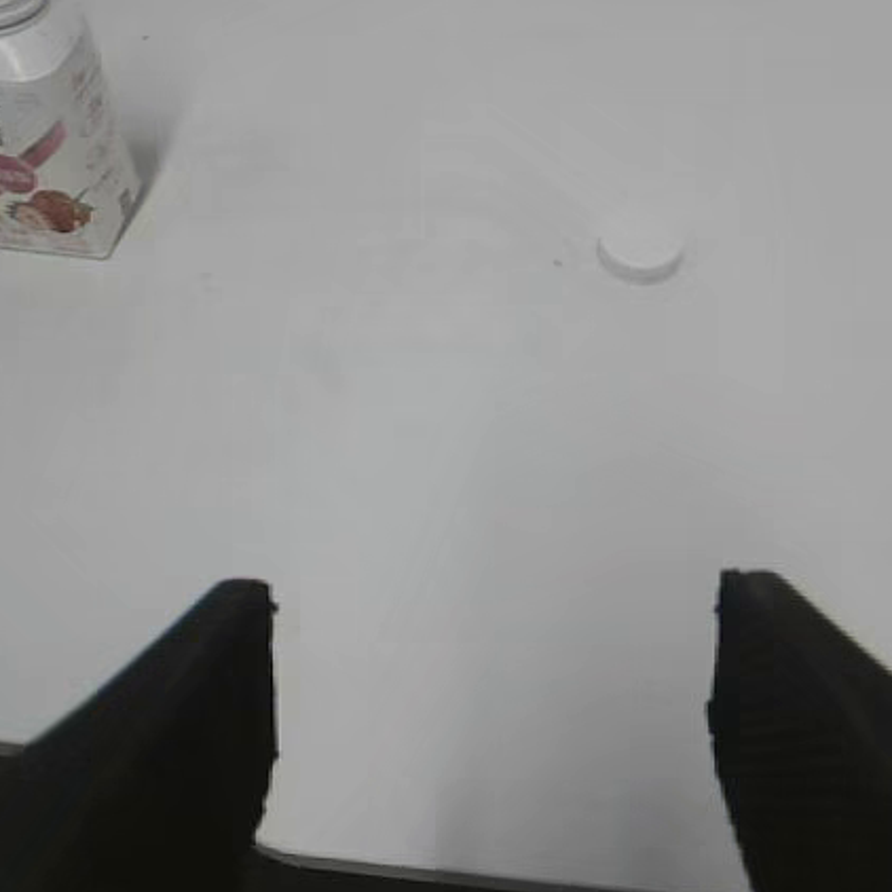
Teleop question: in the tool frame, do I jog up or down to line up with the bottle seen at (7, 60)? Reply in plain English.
To aim directly at the bottle seen at (7, 60), the end effector must shift, in its own frame, up.
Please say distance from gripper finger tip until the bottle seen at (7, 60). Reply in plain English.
The separation between the fingertips and the bottle seen at (7, 60) measures 37 centimeters.
